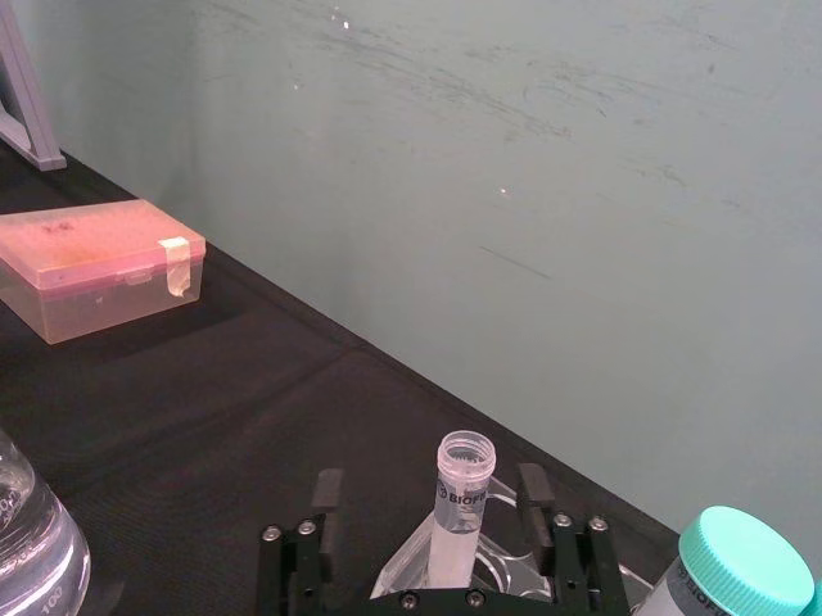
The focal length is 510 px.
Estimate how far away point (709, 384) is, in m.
0.614
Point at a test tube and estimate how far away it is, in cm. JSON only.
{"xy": [466, 456], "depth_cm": 16.4}
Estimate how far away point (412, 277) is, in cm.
79.4
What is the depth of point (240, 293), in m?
0.425
